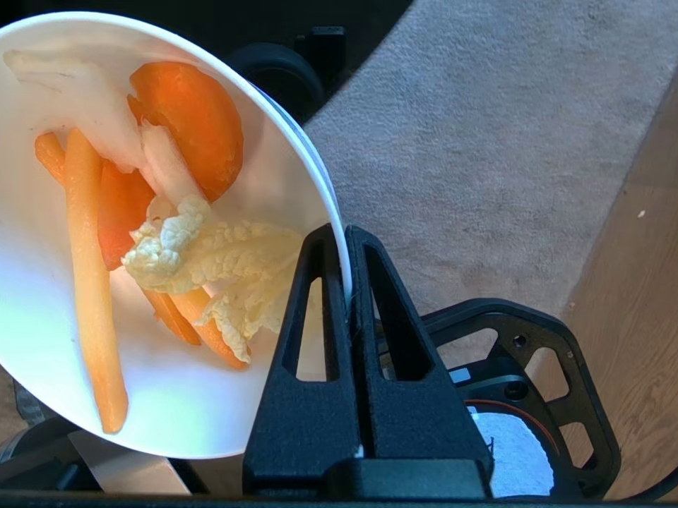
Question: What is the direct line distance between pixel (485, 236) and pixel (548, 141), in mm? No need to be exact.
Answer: 170 millimeters

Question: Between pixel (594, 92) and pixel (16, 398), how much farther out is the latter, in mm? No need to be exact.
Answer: 184 millimeters

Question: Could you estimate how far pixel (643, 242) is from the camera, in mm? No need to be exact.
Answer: 773 millimeters

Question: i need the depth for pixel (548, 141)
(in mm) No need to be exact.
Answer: 700 millimeters

